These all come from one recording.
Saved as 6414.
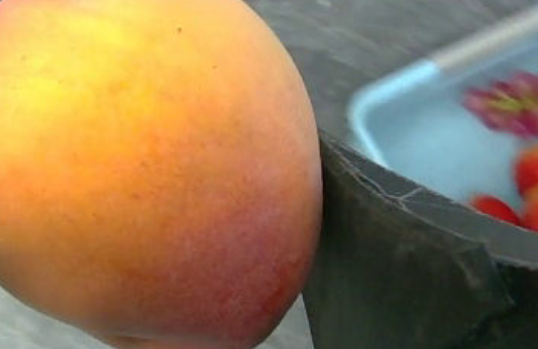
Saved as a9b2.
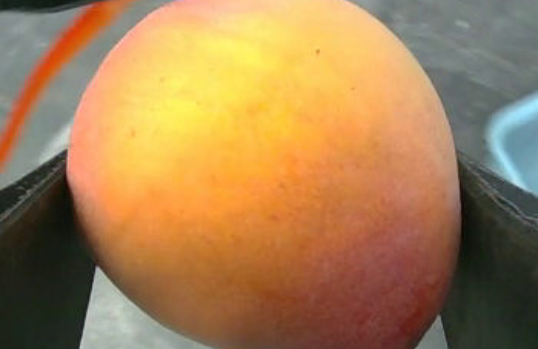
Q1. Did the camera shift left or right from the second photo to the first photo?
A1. Right

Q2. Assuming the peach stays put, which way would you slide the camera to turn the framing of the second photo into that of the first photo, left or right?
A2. Right

